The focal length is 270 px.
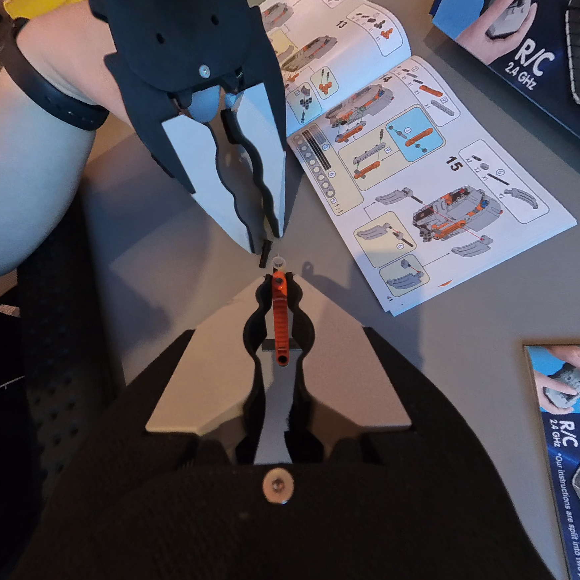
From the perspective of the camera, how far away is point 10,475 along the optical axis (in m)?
0.231

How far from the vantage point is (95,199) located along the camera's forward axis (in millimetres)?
310

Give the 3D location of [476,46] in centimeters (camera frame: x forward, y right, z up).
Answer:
(19.5, 12.7, 16.6)

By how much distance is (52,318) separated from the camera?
0.250 m

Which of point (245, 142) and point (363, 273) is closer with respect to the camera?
point (245, 142)

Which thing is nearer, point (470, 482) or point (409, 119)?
point (470, 482)

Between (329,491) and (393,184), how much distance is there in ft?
0.705

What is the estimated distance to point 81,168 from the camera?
254 mm

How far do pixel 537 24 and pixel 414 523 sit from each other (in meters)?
0.257

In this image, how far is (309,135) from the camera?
238 millimetres

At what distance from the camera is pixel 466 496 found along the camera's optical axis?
5.1 cm

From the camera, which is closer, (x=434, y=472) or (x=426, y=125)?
(x=434, y=472)

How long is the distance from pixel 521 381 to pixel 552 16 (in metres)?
0.206

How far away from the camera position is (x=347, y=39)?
0.796 ft

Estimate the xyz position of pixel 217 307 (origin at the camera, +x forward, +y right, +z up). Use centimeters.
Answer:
(23.1, -6.4, -1.6)

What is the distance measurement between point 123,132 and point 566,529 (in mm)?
502

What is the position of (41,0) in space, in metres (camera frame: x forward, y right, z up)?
(0.269, -0.246, 0.284)

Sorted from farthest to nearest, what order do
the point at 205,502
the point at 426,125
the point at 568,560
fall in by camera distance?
1. the point at 426,125
2. the point at 568,560
3. the point at 205,502

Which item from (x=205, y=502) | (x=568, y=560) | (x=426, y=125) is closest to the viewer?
(x=205, y=502)

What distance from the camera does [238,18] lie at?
14.9 centimetres

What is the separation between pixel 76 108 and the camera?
0.681 ft

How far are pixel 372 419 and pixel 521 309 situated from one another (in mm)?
164

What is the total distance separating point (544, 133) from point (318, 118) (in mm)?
164
